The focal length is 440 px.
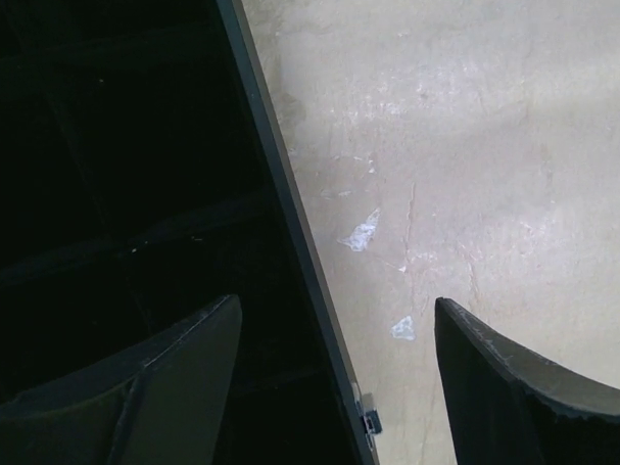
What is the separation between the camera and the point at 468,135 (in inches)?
9.88

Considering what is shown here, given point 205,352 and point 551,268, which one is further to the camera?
point 551,268

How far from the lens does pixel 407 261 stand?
0.270 metres

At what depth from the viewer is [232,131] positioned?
0.714ft

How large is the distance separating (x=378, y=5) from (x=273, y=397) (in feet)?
0.733

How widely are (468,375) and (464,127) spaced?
188 millimetres

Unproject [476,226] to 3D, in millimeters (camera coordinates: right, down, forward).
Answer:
(104, -4, 265)

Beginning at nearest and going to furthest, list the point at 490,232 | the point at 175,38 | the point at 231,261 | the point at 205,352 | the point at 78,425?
the point at 78,425 < the point at 205,352 < the point at 175,38 < the point at 231,261 < the point at 490,232

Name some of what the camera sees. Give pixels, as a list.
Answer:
- black box [271, 167]

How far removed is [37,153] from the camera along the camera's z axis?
217 mm

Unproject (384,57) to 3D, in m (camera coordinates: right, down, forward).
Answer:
(0.042, -0.097, 0.240)

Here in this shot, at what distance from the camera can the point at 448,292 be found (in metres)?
0.277

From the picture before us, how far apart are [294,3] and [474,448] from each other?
223 millimetres

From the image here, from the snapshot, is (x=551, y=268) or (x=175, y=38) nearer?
(x=175, y=38)

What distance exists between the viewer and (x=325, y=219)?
0.863 feet

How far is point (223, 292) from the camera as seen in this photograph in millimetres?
239

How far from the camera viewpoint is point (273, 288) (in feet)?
0.783

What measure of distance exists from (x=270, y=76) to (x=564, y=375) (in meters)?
0.210
